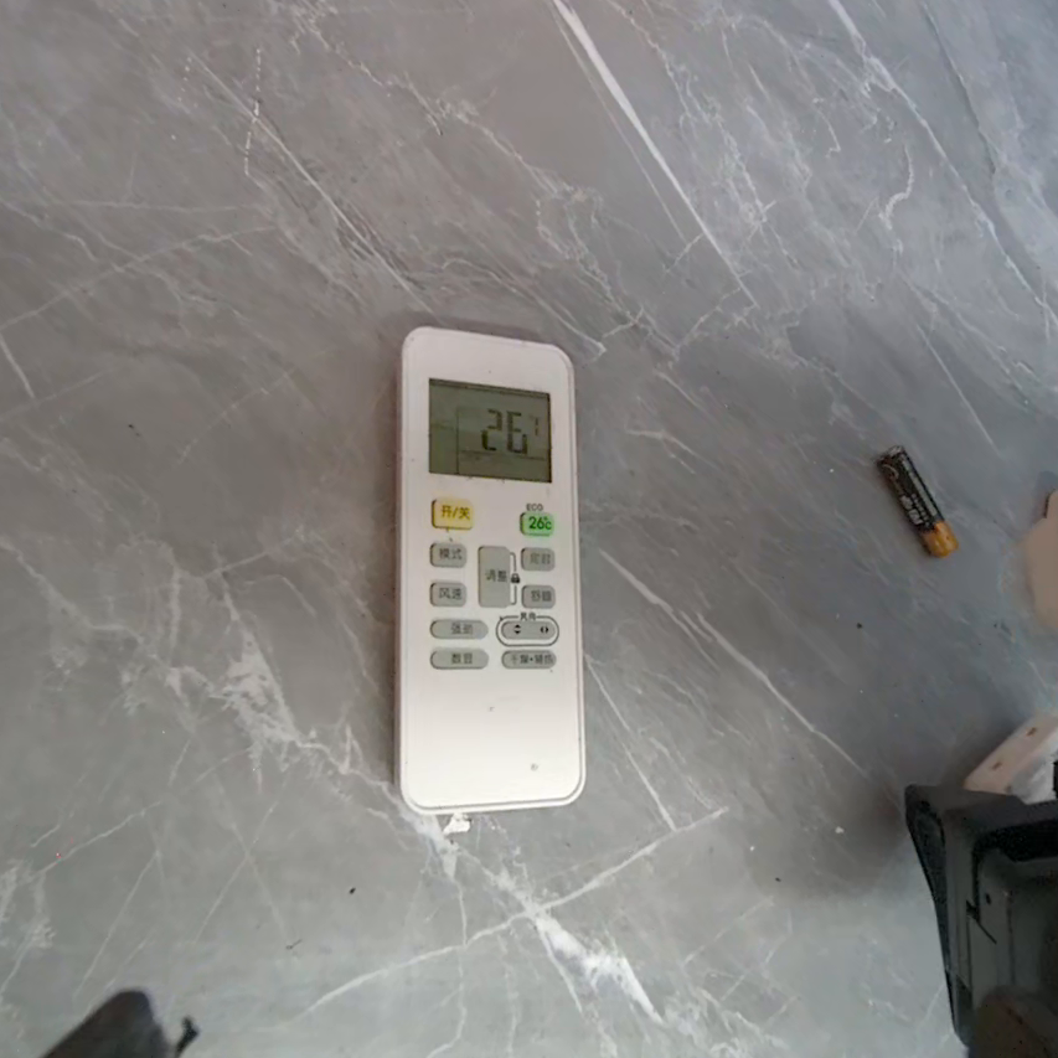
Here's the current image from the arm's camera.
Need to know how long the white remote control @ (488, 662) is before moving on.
Looks like 13.1 cm.
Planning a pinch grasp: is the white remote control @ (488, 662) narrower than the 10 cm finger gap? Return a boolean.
True
